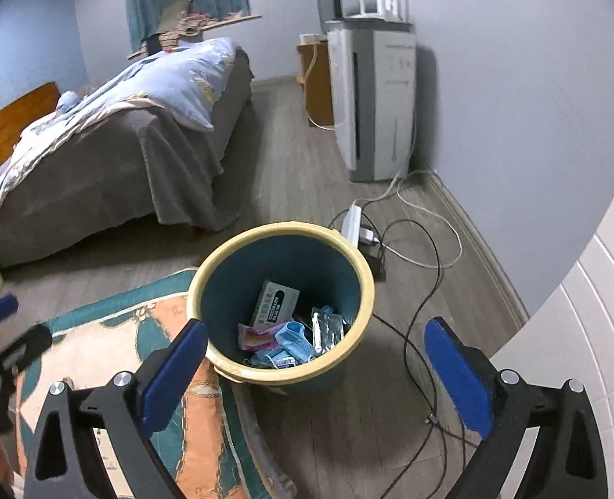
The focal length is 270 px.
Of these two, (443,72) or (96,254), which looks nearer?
(443,72)

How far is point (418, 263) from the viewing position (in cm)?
68.5

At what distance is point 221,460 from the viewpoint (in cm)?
22.5

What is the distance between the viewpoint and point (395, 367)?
19.76 inches

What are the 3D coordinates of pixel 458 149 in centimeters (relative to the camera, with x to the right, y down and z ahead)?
(44.1, -29.5, 66.4)

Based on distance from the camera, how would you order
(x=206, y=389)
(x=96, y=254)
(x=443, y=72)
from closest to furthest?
(x=206, y=389), (x=443, y=72), (x=96, y=254)

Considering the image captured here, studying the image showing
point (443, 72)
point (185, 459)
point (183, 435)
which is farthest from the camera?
point (443, 72)

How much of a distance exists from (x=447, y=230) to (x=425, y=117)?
41.6 centimetres

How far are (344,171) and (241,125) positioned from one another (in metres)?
0.956

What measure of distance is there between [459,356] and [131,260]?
1008mm

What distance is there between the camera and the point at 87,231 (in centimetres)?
76.0

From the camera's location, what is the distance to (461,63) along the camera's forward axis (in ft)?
1.661

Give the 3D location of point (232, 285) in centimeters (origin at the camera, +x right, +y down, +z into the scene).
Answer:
(-12.9, 6.2, 45.0)

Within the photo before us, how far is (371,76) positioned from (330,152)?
1.646 feet

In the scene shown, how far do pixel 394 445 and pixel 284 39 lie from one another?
327.2 cm

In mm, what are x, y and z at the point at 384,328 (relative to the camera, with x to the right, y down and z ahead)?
(173, 178, 569)

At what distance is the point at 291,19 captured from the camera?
2.096 meters

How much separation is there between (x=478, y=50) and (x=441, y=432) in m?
0.851

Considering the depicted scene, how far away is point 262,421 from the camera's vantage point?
451 mm

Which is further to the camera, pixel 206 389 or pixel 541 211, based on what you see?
pixel 541 211

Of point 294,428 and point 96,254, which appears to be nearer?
point 294,428

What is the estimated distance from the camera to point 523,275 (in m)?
0.462

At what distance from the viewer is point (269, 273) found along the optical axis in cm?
48.7
